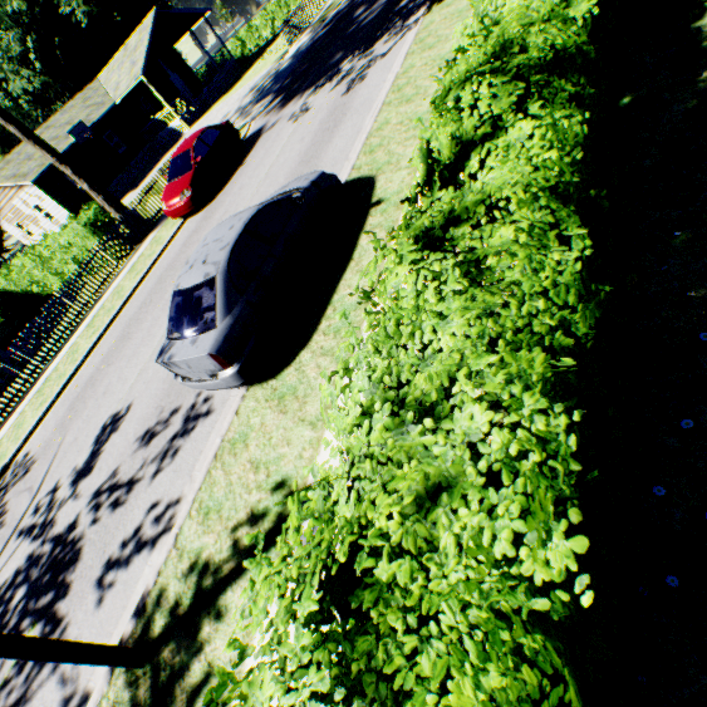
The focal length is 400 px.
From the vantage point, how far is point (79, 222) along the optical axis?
52.6 feet

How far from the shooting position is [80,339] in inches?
541

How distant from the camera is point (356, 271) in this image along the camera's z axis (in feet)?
21.6

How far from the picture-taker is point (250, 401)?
613 cm

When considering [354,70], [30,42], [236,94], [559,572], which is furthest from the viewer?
[30,42]

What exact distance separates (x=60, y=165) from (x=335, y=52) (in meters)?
12.9

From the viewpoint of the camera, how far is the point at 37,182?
92.8 ft

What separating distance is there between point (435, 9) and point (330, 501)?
16.0 m

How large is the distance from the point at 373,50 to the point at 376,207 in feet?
35.3

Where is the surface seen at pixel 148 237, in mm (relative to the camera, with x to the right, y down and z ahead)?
(-8778, -4936, 17152)

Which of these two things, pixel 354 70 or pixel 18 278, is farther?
pixel 18 278

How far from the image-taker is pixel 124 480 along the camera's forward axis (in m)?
7.04

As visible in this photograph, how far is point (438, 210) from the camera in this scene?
9.43 feet

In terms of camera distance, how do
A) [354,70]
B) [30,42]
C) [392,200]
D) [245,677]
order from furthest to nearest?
[30,42] > [354,70] > [392,200] > [245,677]

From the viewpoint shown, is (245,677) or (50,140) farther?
(50,140)

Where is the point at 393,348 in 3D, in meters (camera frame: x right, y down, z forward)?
(0.25, -0.03, 2.48)

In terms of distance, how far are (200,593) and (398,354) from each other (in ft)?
13.0

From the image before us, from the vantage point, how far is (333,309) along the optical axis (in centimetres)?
632

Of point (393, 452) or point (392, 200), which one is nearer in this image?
point (393, 452)

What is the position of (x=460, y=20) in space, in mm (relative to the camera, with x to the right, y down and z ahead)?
(2833, -8840, 10835)

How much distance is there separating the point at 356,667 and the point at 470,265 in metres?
2.11

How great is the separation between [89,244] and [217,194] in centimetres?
639

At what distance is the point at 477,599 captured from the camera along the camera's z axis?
1428mm
